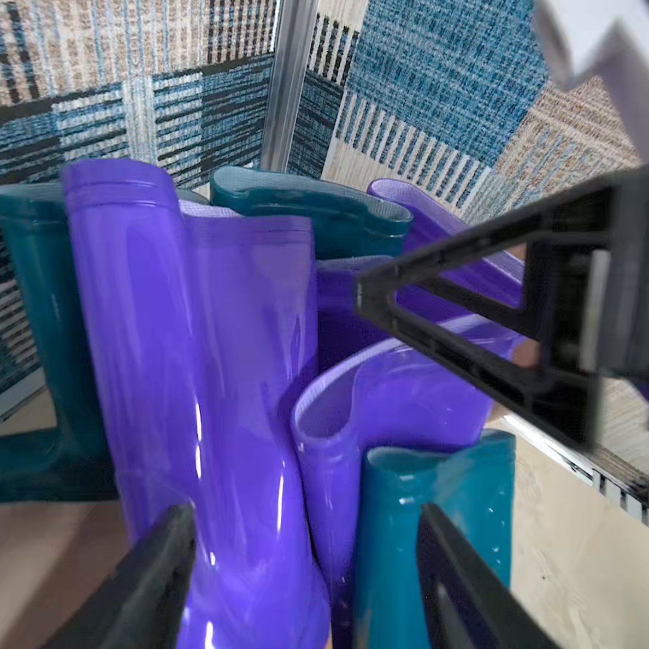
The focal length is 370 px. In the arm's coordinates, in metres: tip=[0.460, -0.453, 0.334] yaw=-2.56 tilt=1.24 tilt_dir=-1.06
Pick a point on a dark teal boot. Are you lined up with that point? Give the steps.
Dark teal boot: pixel (49, 464)
Where the gripper would land if lowered straight down: (263, 588)
Offset right in the image ≈ -0.167 m
Offset up in the image ≈ 0.094 m
Image right, in the arm's axes = (cos(yaw), sin(yaw)) = (cos(-2.56), sin(-2.56)) = (-0.836, -0.549)
Image up, in the arm's axes = (-sin(yaw), cos(yaw)) = (0.549, -0.836)
Move = offset right × image right + offset up × image up = -0.167 × (-0.836, -0.549) + 0.094 × (0.549, -0.836) = (0.191, 0.013) m
New position = tip + move = (0.460, -0.453) + (0.191, 0.013) = (0.651, -0.440) m
Distance to move = √(0.191² + 0.013²) = 0.191 m
Lined up (within 0.02 m)? 0.191 ≥ 0.02, so no
